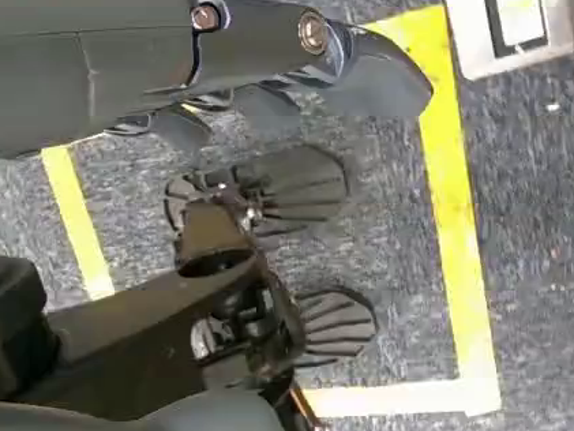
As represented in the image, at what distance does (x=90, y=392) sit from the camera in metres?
0.238

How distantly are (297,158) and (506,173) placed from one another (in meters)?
0.228

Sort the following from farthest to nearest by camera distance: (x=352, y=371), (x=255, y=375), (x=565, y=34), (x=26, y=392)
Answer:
(x=352, y=371) > (x=565, y=34) > (x=255, y=375) > (x=26, y=392)

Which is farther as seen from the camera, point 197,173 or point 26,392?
point 197,173

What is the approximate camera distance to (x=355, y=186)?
678 millimetres

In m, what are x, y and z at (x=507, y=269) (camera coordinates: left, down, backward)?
(-0.249, 0.061, -0.660)

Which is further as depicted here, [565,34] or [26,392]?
[565,34]

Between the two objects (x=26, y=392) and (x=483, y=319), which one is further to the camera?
(x=483, y=319)

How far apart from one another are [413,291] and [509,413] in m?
0.198

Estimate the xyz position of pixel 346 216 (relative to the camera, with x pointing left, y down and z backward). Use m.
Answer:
(-0.070, 0.002, -0.692)

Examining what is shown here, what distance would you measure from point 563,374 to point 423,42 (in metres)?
0.413

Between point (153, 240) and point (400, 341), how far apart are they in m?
0.347

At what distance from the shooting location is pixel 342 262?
70.9 cm

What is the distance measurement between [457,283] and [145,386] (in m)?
0.495

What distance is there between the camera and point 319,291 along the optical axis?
728mm

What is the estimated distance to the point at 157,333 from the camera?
0.870 ft

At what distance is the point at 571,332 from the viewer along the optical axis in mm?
661

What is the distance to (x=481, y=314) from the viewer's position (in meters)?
0.683

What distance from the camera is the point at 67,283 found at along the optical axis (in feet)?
2.735

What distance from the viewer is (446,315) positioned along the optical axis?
694mm

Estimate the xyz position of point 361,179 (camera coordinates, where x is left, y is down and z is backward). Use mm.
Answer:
(-85, -41, -674)

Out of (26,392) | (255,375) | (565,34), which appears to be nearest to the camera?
(26,392)

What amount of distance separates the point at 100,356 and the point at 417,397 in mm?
576
